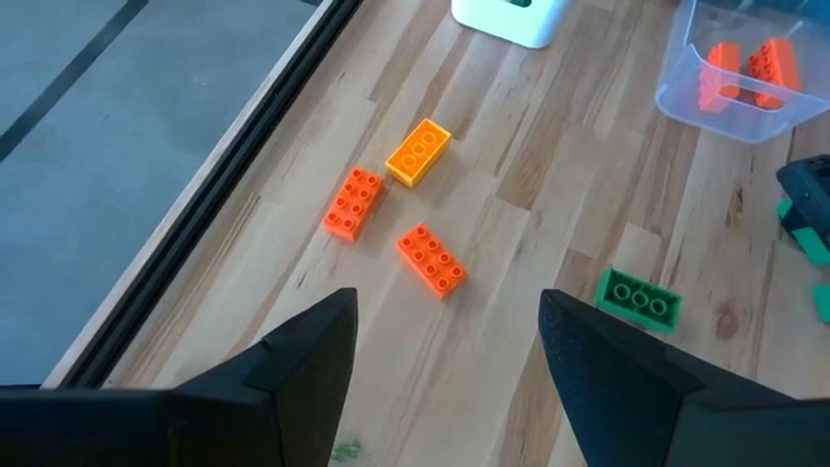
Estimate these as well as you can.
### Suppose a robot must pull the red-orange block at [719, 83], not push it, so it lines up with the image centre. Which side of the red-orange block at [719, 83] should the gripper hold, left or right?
Left

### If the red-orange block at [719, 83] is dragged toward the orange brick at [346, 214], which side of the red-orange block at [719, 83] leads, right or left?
Left

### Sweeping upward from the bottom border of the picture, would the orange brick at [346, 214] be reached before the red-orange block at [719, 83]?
Yes

